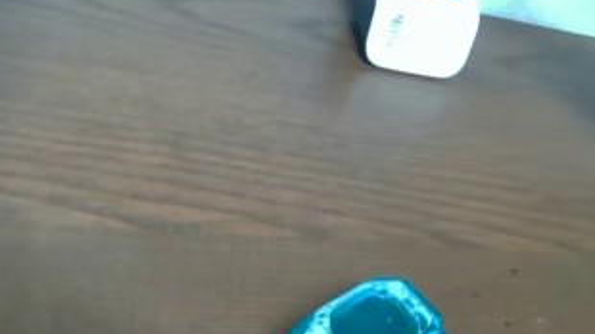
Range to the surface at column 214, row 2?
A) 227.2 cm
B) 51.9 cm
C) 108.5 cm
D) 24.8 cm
B) 51.9 cm
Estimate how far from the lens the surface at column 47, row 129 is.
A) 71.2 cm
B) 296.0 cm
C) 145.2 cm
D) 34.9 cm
D) 34.9 cm
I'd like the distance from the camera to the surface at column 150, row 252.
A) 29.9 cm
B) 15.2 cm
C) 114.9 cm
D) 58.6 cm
A) 29.9 cm
